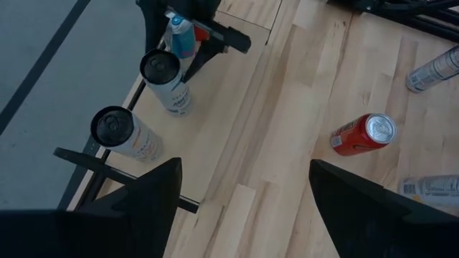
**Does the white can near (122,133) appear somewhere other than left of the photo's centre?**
No.

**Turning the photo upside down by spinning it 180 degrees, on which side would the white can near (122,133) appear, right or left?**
Right.

